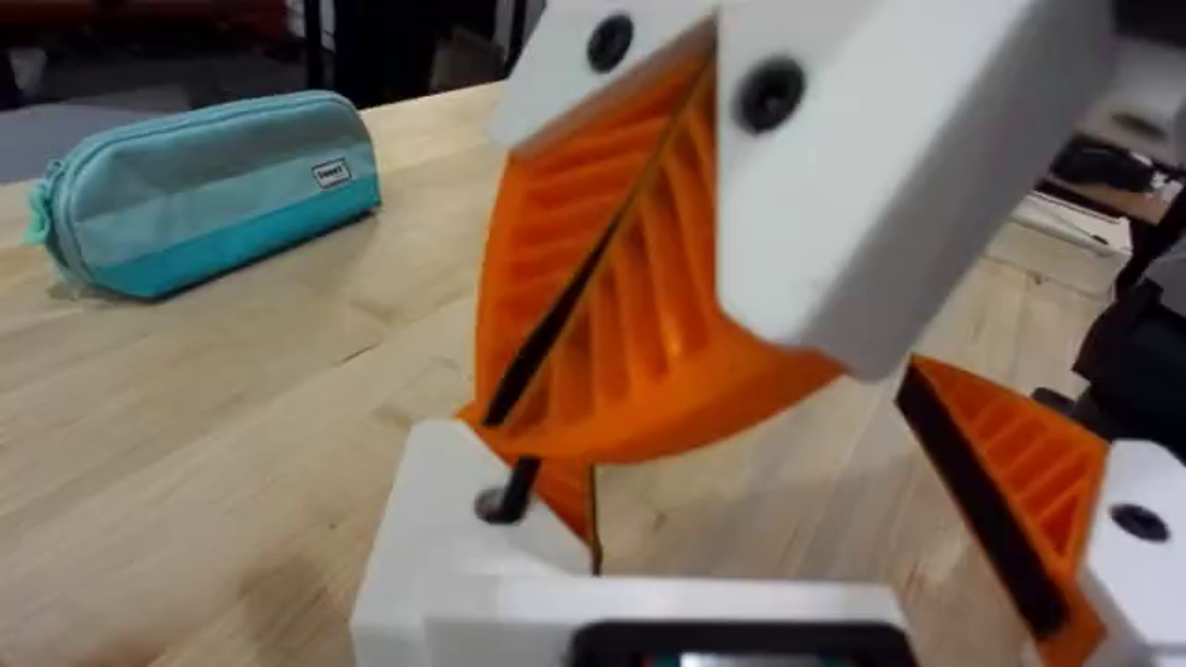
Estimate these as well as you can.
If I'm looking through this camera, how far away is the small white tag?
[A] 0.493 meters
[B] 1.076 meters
[A] 0.493 meters

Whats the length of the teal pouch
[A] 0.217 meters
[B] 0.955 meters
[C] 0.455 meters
[A] 0.217 meters

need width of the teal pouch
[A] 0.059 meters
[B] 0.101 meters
[B] 0.101 meters

